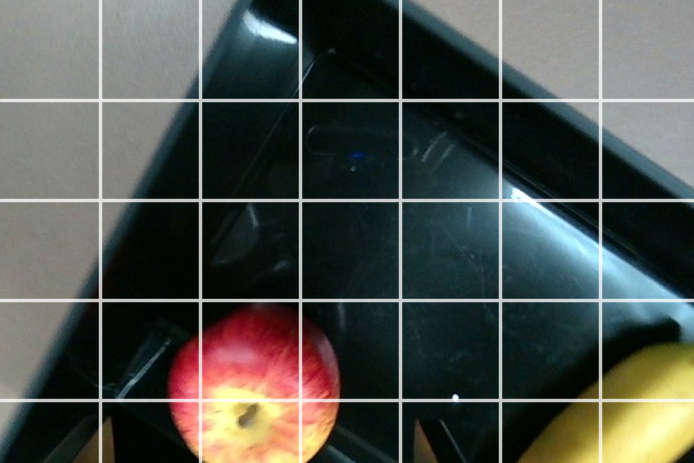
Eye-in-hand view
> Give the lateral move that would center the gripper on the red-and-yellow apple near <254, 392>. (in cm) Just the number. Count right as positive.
-0.6
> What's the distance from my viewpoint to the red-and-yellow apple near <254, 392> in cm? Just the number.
20.3
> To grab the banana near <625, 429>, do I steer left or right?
right
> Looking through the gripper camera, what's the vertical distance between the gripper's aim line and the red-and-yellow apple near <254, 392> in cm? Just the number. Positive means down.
-0.5
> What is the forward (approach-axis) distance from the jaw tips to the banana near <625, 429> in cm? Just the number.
5.0
